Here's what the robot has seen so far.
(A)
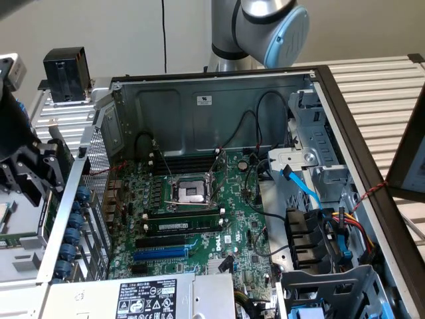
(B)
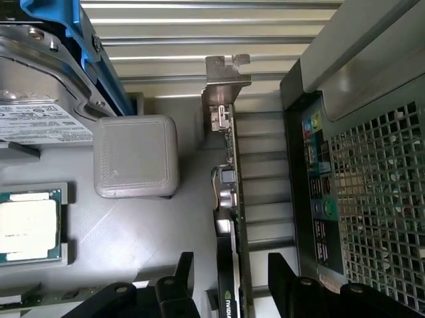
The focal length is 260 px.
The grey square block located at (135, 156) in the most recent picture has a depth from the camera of 0.086 metres.
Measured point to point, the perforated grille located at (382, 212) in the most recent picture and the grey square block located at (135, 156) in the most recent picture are 0.135 metres apart.
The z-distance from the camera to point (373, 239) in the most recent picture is 0.150 metres.
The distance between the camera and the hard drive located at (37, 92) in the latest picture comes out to 0.116 metres.
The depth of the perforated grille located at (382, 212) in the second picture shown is 0.142 metres.
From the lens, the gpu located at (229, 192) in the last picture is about 0.154 metres away.
